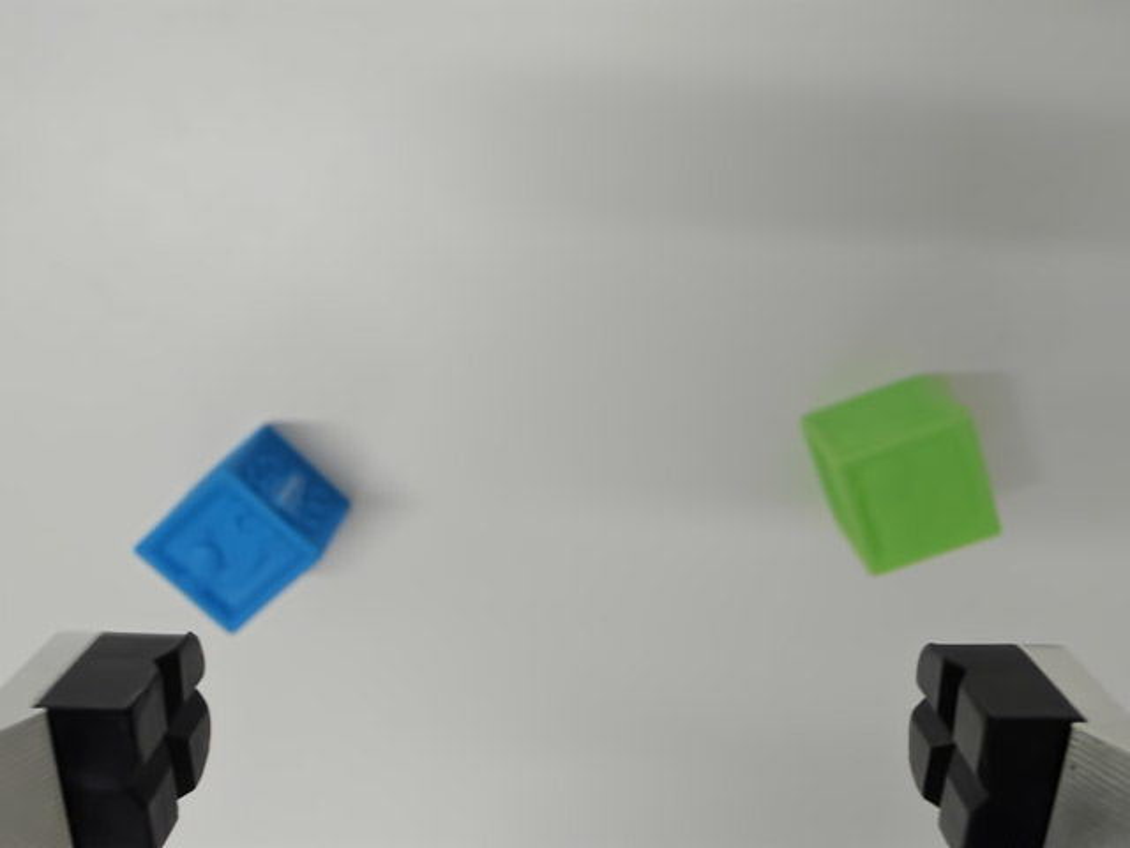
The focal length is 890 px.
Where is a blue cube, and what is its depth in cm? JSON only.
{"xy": [242, 529], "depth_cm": 36.3}
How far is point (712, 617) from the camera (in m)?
0.431
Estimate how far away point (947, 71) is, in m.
0.351
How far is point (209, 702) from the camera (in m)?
0.446
